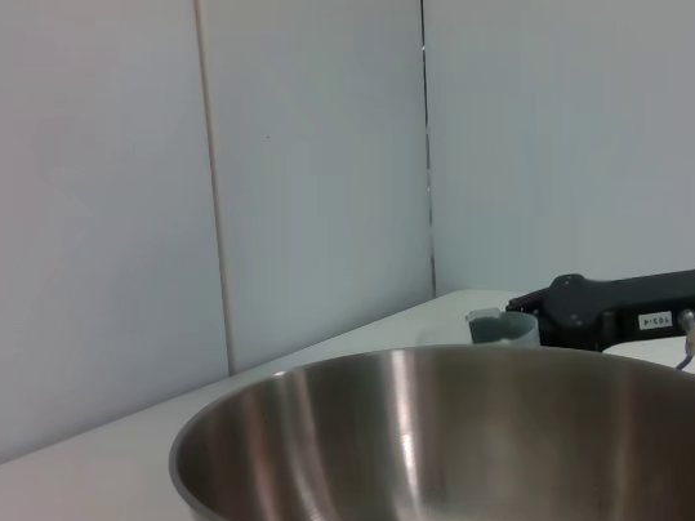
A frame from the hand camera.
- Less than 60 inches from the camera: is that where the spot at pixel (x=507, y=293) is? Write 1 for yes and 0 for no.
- 1
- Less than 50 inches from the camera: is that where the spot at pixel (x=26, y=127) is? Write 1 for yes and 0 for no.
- 1
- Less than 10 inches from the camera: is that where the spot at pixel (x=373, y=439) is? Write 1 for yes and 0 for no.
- 0
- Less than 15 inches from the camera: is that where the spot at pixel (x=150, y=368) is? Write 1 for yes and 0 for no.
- 0
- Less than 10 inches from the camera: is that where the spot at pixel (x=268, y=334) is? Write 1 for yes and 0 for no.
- 0
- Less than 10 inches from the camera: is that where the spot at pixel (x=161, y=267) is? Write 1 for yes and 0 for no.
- 0
